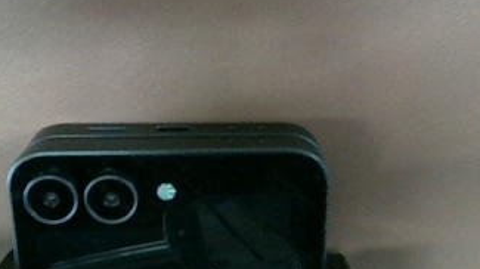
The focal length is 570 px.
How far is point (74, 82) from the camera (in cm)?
13.3
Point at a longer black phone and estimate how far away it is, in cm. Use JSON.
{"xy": [170, 238], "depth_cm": 12.9}
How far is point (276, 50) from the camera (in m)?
0.132
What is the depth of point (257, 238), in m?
0.130
